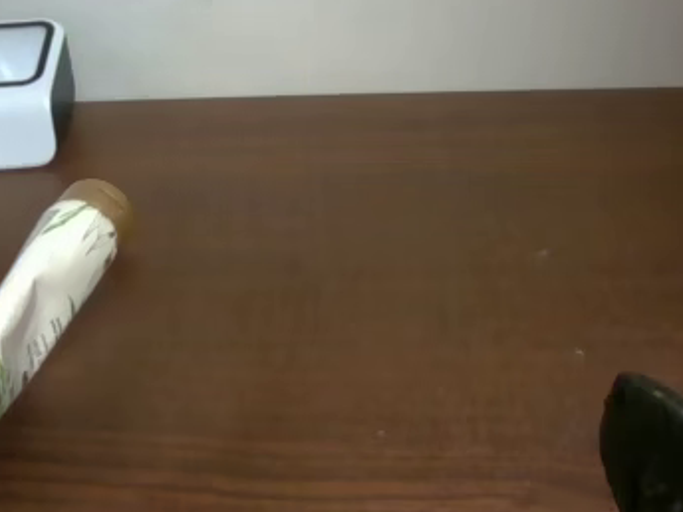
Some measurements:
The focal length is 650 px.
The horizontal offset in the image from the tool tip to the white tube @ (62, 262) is 11.0 centimetres to the left.
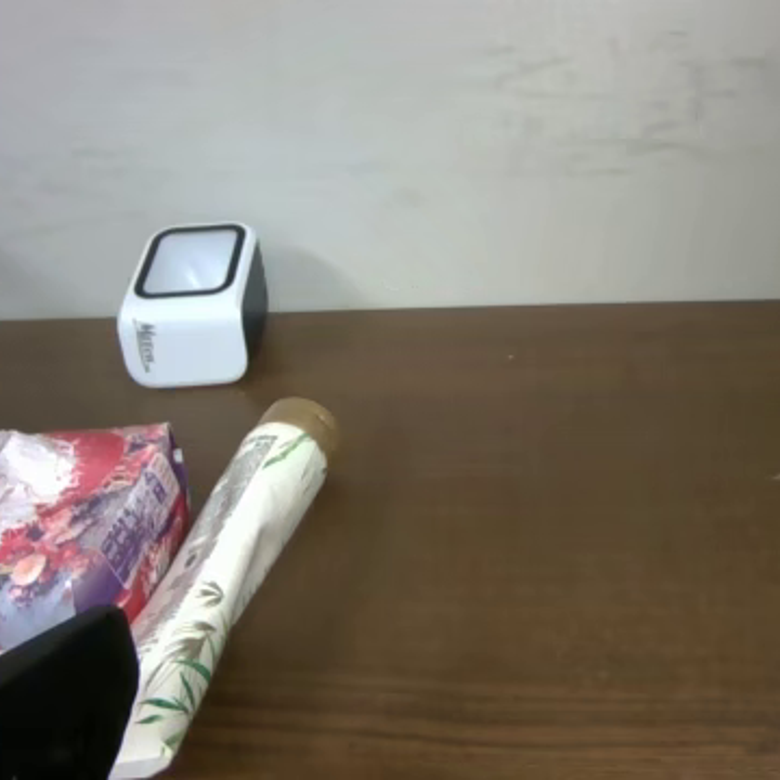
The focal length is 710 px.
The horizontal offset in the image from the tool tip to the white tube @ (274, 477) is 10.3 centimetres to the left.
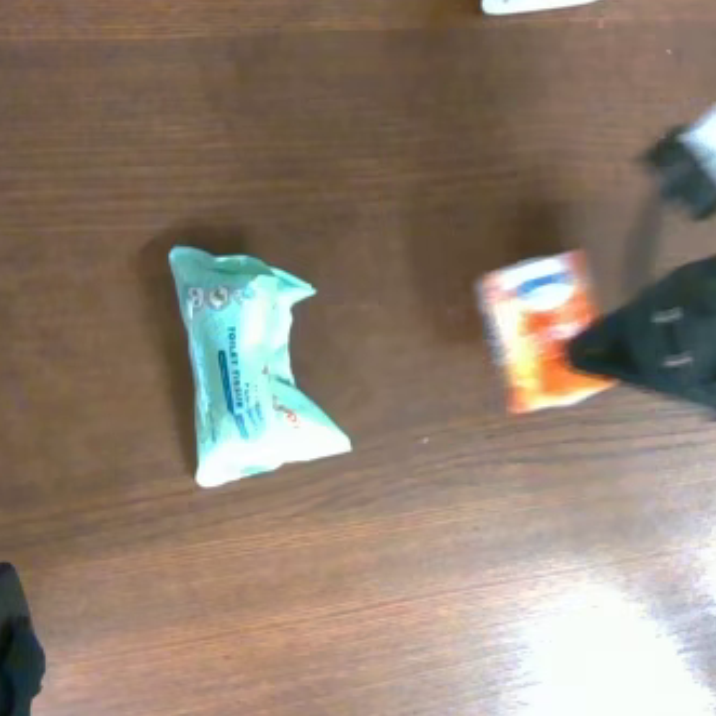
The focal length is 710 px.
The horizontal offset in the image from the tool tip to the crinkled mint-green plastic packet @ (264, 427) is 5.8 centimetres to the left.
